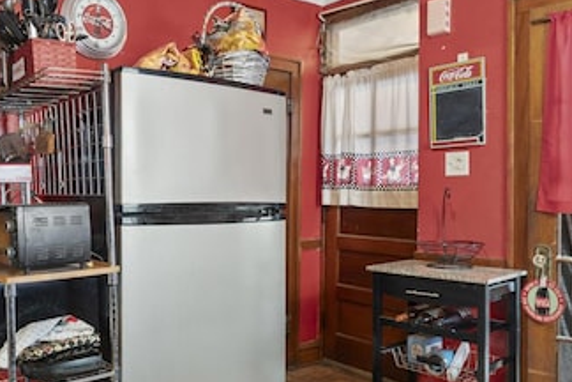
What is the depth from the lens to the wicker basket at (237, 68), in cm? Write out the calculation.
Edge pixels: (213, 60), (268, 69)
True size across the line of sight ≈ 25.4 cm
Size in the image = sqrt((268 - 213)^2 + (69 - 60)^2) = 56 px
Focal length ≈ 530 px
Distance = focal length * true size / size in the image = 530 * 25.4 / 56 = 240.4 cm
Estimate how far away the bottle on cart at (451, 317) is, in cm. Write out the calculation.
Edge pixels: (436, 317), (472, 318)
True size across the line of sight ≈ 18.4 cm
Size in the image = sqrt((472 - 436)^2 + (318 - 317)^2) = 36 px
Distance = focal length * true size / size in the image = 530 * 18.4 / 36 = 270.9 cm
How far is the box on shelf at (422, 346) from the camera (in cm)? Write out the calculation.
Edge pixels: (406, 346), (443, 346)
True size across the line of sight ≈ 18.3 cm
Size in the image = 443 - 406 = 37 px
Distance = focal length * true size / size in the image = 530 * 18.3 / 37 = 262.1 cm
